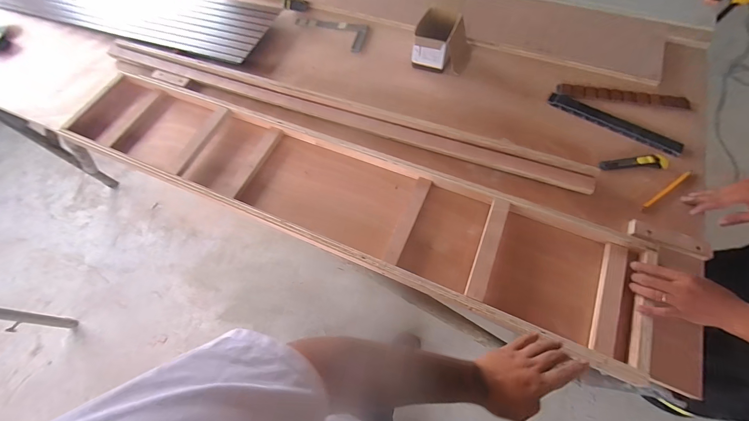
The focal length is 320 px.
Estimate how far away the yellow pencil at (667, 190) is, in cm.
67.6
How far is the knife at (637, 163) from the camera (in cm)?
70.8
